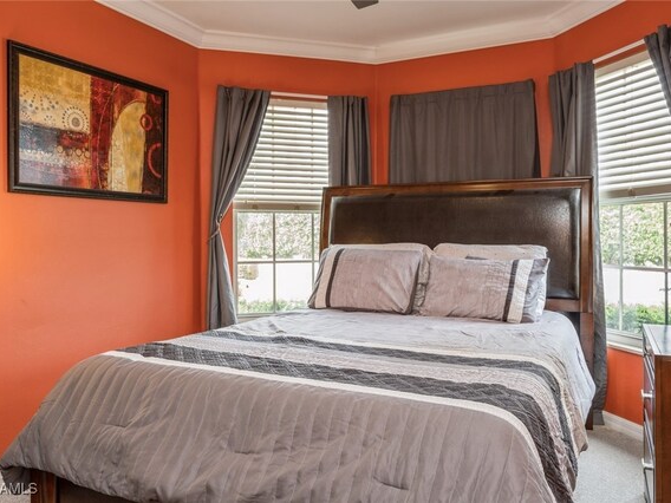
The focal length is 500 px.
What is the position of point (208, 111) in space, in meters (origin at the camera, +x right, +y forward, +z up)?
(-0.97, 3.80, 1.07)

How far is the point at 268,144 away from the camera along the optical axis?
394 centimetres

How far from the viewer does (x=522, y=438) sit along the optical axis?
48.2 inches

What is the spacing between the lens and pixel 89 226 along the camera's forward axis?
3.02m

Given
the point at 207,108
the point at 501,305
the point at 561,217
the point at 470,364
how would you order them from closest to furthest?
the point at 470,364 < the point at 501,305 < the point at 561,217 < the point at 207,108

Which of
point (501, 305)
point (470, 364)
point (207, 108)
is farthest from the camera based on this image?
point (207, 108)

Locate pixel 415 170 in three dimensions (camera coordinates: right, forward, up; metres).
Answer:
(0.63, 3.95, 0.64)

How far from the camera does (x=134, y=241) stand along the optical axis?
3.32 metres

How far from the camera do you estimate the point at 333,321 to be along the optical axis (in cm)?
261

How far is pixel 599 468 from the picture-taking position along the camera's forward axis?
2595 millimetres

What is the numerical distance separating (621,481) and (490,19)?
119 inches

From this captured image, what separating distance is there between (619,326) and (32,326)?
3502mm

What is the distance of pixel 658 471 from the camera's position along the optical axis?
1732 mm

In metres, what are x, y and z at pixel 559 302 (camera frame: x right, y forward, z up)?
(1.40, 3.11, -0.32)

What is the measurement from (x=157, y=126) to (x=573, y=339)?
295 cm

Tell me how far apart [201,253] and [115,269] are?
0.74m

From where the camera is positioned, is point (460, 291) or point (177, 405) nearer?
point (177, 405)

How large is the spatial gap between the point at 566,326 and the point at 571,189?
941 millimetres

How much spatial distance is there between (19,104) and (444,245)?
2.60 m

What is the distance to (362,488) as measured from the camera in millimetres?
1251

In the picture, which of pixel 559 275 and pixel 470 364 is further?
pixel 559 275

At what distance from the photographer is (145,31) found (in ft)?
11.1

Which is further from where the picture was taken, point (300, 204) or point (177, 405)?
point (300, 204)
